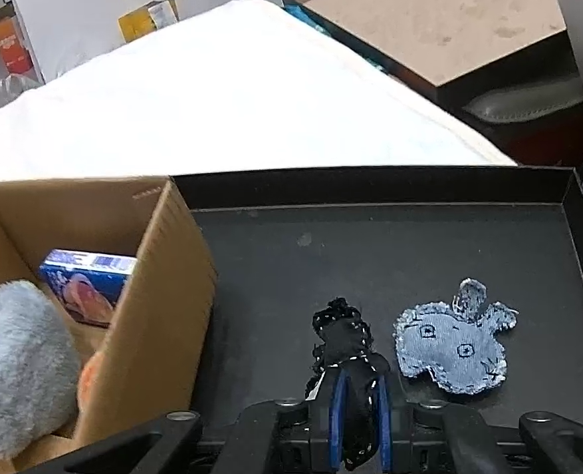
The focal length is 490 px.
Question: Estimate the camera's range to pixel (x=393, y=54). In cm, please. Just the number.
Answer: 51.1

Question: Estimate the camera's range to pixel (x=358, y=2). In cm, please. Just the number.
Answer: 59.8

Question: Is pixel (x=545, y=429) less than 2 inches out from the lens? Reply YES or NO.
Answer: NO

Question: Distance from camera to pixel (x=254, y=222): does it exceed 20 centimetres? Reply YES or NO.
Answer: YES

